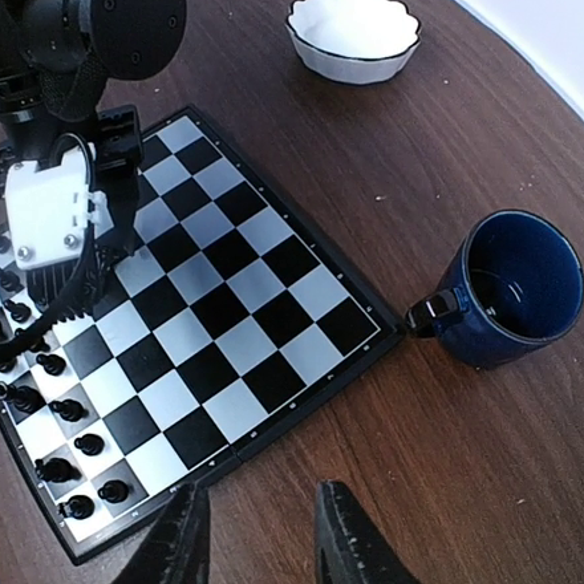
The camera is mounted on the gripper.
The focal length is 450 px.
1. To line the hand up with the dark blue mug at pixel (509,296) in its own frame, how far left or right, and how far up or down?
7.6 inches to the right, 2.4 inches down
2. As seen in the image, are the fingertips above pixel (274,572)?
yes
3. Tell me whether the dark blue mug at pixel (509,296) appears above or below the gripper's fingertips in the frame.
above
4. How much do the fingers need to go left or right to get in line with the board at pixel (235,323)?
0.6 inches to the left
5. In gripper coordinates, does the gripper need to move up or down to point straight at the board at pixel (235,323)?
down
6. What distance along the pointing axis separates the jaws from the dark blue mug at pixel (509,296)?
8.3 inches
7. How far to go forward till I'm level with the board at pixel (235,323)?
8.1 inches
